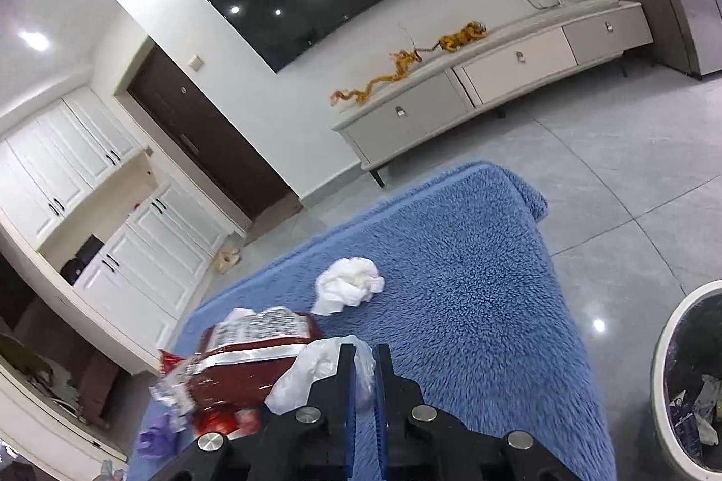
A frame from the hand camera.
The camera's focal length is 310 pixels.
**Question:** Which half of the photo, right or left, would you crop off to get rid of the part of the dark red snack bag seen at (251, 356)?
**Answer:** Left

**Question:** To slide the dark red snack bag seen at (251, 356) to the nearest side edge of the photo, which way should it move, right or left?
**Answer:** Left

